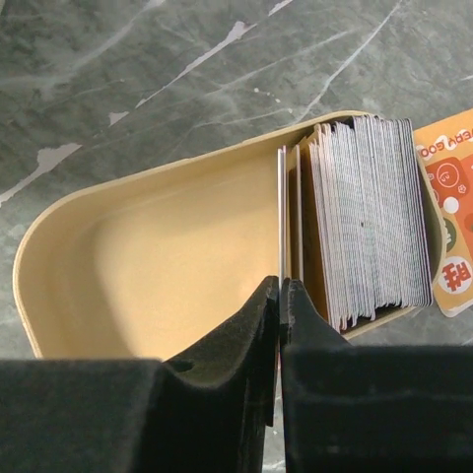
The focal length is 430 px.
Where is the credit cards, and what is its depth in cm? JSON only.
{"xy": [367, 221], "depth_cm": 18.8}
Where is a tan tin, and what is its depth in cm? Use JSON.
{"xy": [32, 266], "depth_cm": 18.8}
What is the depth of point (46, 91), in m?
0.214
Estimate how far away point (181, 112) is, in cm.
22.9
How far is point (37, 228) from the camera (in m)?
0.178
